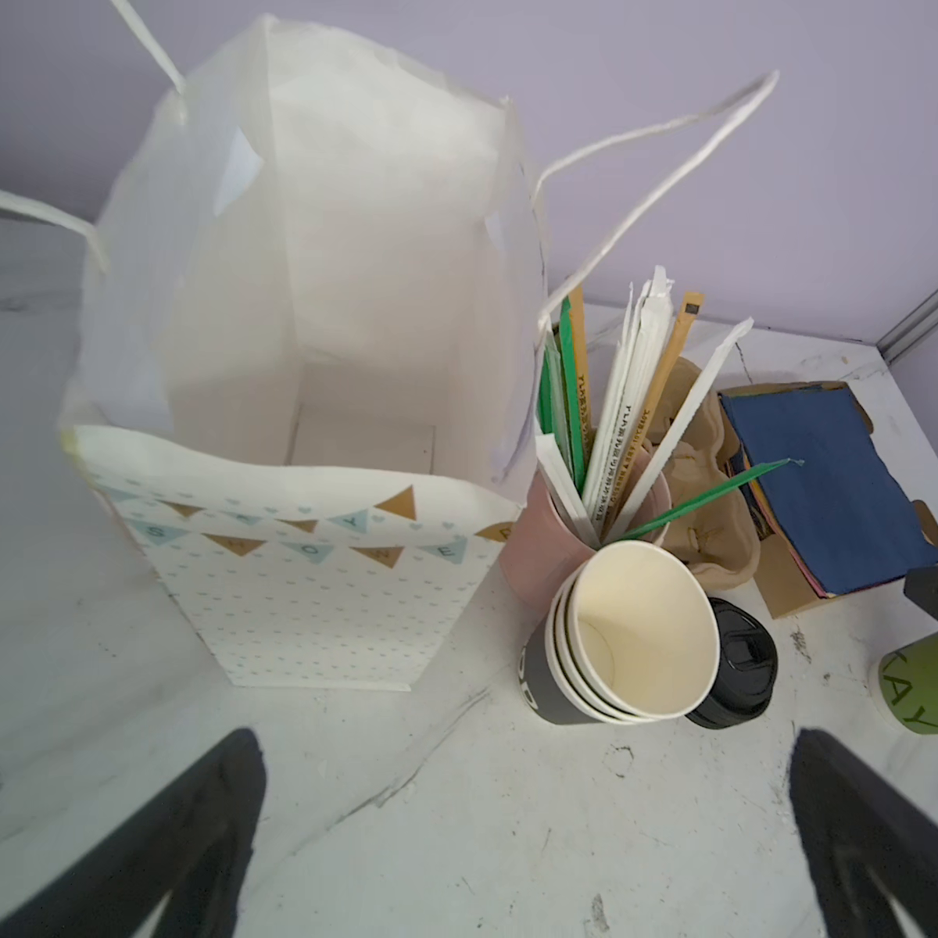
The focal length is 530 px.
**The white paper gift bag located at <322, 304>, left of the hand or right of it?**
Easy: left.

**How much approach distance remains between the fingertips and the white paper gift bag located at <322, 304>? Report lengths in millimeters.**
298mm from the fingertips.

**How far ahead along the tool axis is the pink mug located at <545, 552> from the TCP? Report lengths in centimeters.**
It's 23.4cm.

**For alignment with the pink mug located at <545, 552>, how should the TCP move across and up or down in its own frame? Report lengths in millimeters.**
Shift 6mm to the right and 126mm down.

